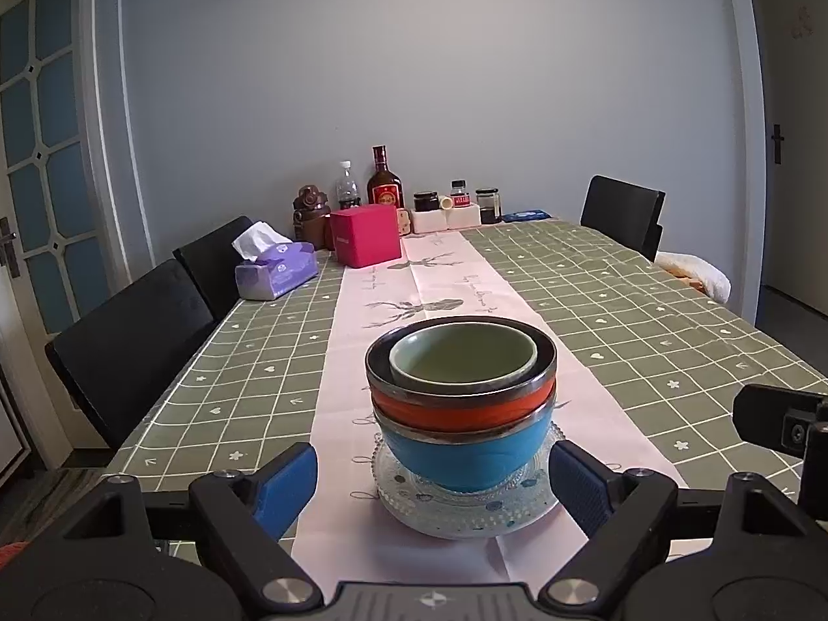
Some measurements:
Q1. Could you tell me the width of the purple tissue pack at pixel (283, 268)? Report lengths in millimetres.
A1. 93 mm

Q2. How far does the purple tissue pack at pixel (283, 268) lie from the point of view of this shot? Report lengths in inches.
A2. 36.2 in

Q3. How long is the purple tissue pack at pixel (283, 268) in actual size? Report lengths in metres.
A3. 0.181 m

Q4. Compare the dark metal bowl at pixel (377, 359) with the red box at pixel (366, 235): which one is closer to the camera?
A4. the dark metal bowl

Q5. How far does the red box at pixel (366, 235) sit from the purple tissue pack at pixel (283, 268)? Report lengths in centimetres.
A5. 21.1 cm

